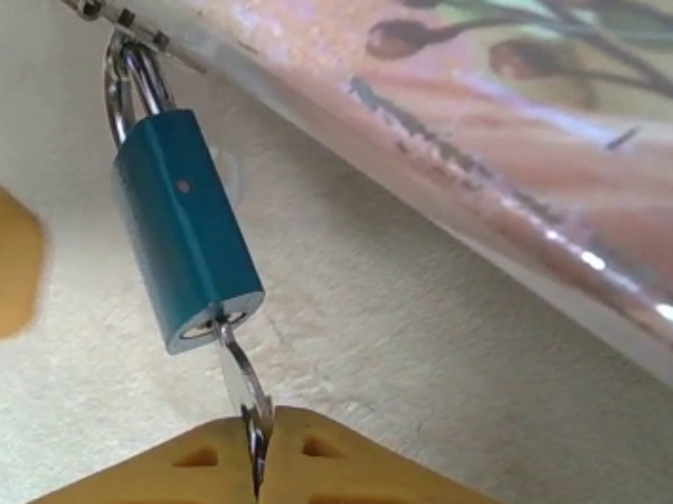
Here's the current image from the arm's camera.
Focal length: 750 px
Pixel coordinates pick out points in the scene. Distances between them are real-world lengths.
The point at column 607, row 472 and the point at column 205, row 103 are 0.100 metres apart.
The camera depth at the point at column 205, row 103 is 0.155 metres.
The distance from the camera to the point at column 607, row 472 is 0.116 metres.
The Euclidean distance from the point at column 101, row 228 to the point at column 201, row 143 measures 0.079 metres.
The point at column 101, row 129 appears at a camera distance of 0.165 metres.
